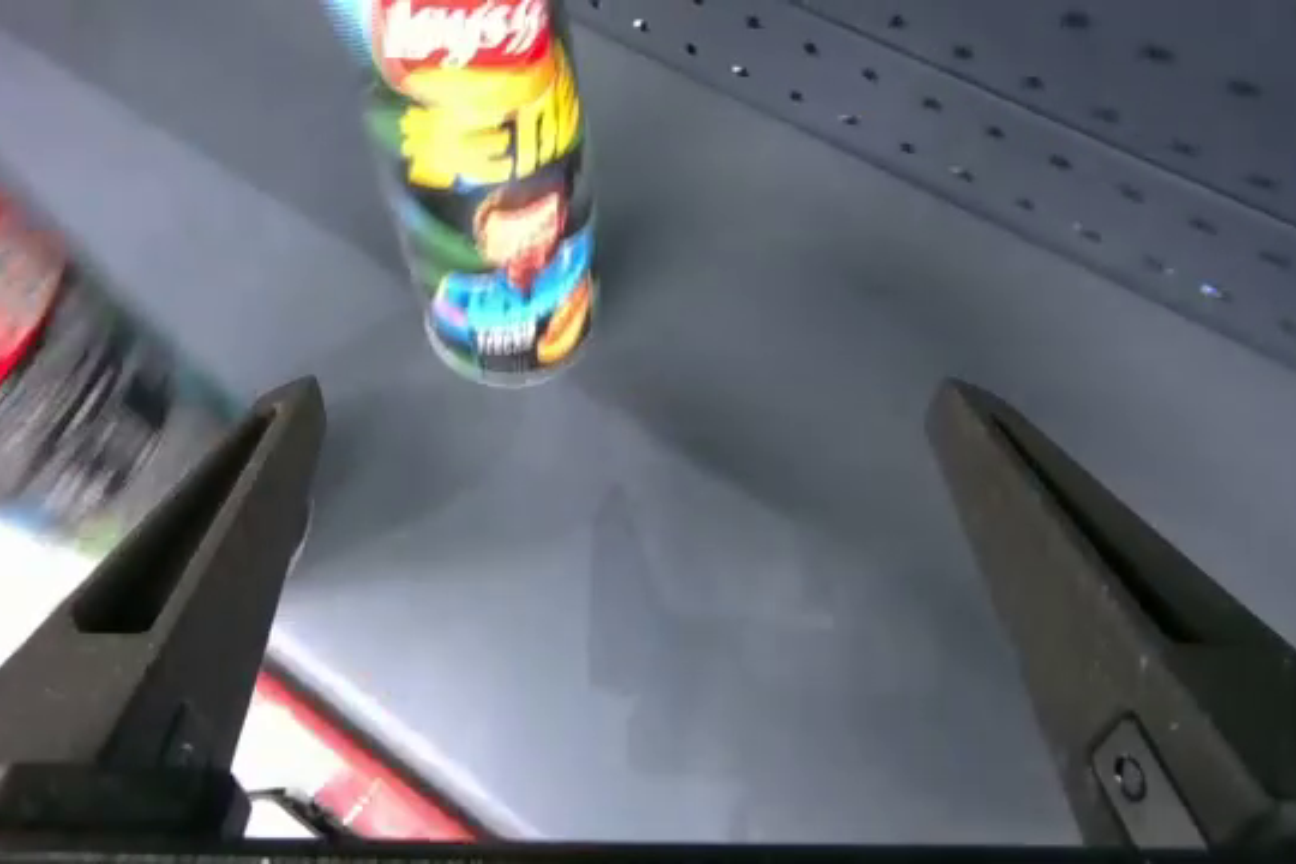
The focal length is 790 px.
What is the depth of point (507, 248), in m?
0.216
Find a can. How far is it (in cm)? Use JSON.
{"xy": [476, 121], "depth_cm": 17.2}
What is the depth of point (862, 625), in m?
0.262
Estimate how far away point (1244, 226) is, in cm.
26.7
